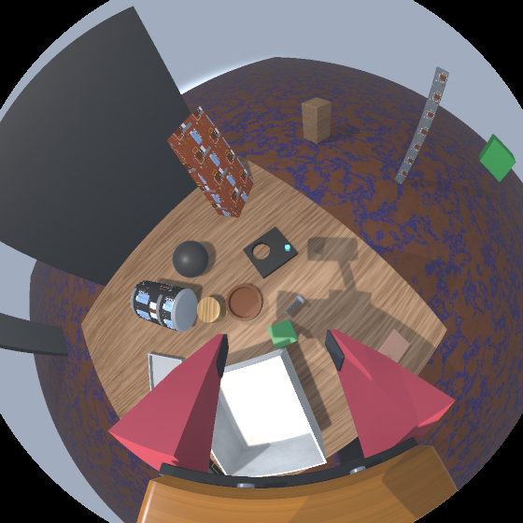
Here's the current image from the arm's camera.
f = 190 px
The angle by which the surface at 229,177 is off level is 77°.
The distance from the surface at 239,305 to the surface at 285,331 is 9.3 centimeters.
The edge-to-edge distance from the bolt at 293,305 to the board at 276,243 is 5.7 centimeters.
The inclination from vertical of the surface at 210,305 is 90°.
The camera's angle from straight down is 22°.
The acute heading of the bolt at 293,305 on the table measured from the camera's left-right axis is 43°.
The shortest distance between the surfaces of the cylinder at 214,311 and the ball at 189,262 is 4.1 centimeters.
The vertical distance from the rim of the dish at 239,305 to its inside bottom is 0.8 centimeters.
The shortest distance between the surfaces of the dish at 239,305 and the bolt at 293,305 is 3.8 centimeters.
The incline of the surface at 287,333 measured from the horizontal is 0°.
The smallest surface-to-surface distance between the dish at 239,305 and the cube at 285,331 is 2.8 centimeters.
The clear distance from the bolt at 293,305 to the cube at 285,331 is 0.7 centimeters.
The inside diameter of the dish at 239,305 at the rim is 5.1 centimeters.
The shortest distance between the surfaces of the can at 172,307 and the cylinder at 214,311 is 1.1 centimeters.
